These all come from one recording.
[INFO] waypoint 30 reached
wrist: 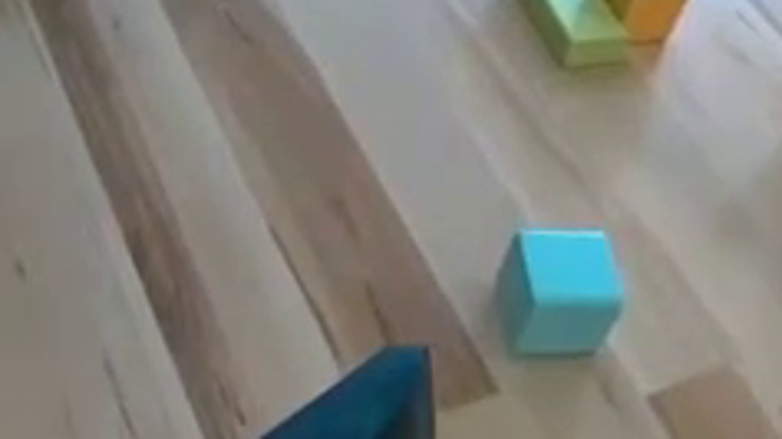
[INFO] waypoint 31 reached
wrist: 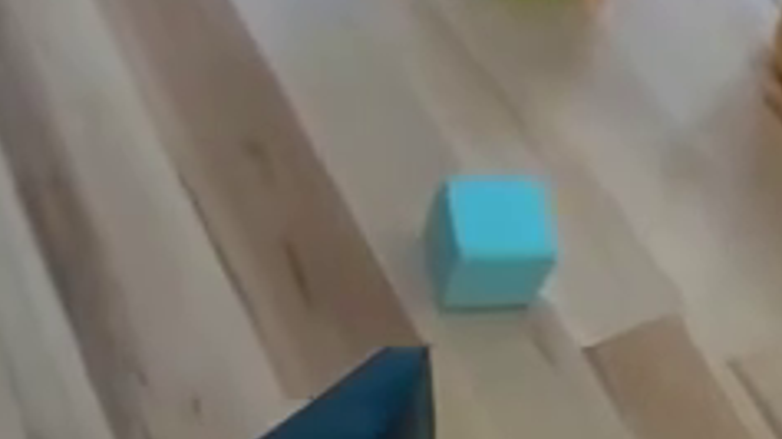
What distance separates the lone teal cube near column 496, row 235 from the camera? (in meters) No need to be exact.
about 0.31m
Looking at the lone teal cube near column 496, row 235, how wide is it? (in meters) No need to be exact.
about 0.04m
